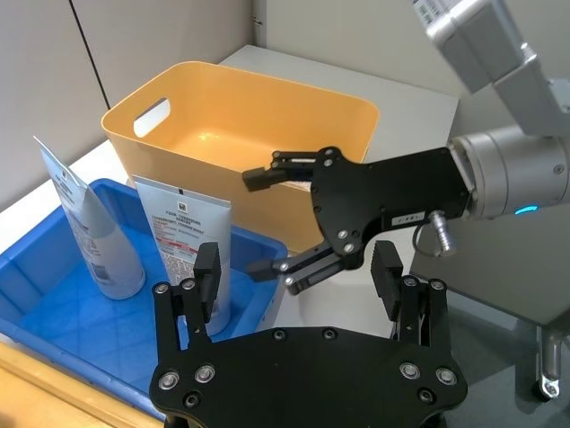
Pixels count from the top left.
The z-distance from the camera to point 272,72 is 0.787 metres.
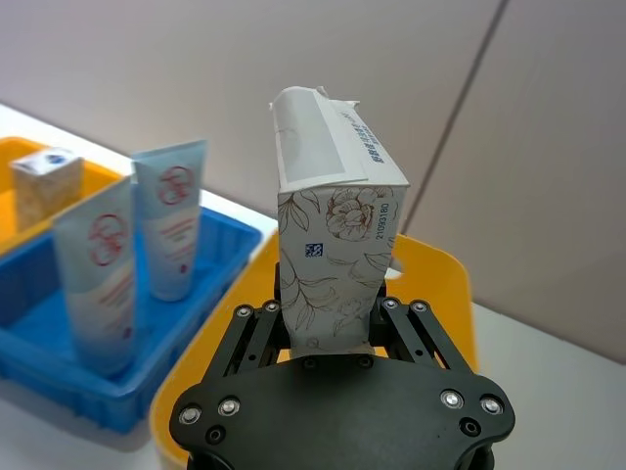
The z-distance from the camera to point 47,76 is 0.608 metres.
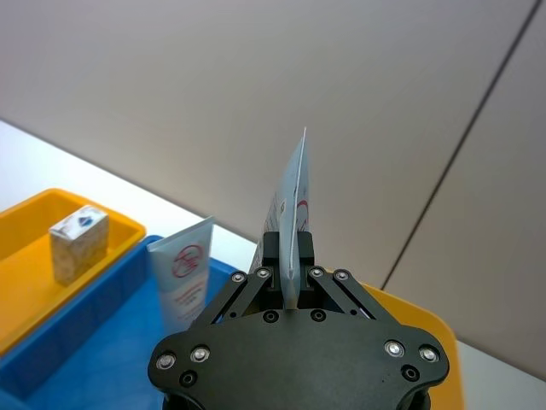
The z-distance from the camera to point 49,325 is 0.332 metres.
